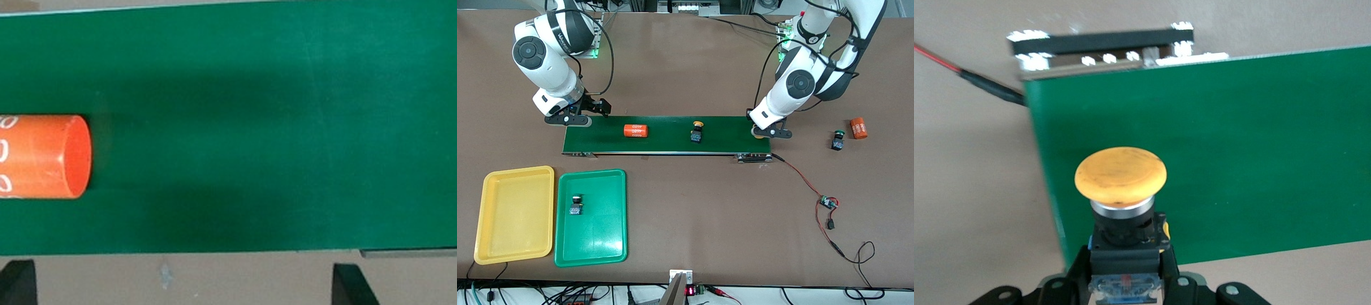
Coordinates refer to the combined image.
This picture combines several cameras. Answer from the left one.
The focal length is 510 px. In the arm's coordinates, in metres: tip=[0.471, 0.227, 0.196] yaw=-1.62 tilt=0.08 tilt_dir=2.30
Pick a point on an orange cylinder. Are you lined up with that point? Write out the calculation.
Orange cylinder: pixel (4, 158)
Where the gripper would land: (214, 156)
Error right in the image ≈ -0.109 m
Error up in the image ≈ 0.009 m
Image right, in the arm's axes = (cos(yaw), sin(yaw)) = (cos(-1.62), sin(-1.62)) = (-0.049, -0.999)
Image up, in the arm's axes = (-sin(yaw), cos(yaw)) = (0.999, -0.049)
Move = error right * image right + error up * image up = -0.109 * (-0.049, -0.999) + 0.009 * (0.999, -0.049) = (0.014, 0.108) m
New position = tip + move = (0.471, 0.227) + (0.014, 0.108) = (0.485, 0.335) m
Length of the move = sqrt(0.014^2 + 0.108^2) = 0.109 m
Lined up (within 0.02 m)? 0.109 >= 0.02, so no
